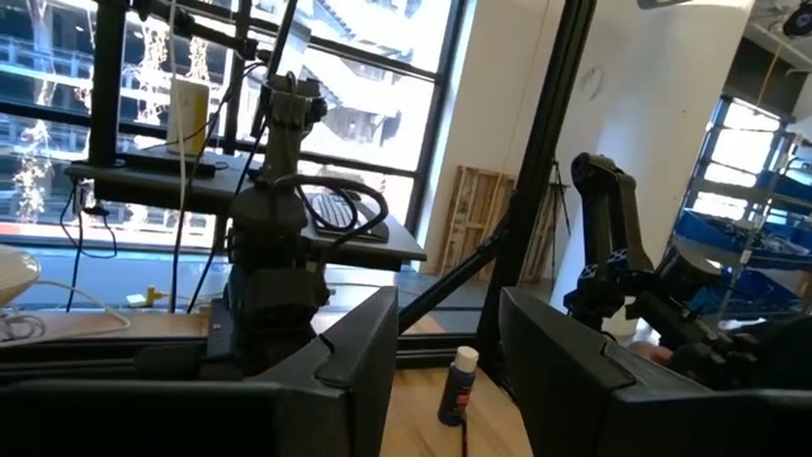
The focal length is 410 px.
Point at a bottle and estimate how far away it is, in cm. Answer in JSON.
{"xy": [463, 366], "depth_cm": 51.2}
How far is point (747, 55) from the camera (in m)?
4.258
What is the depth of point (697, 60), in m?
2.799
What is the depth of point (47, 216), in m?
2.806
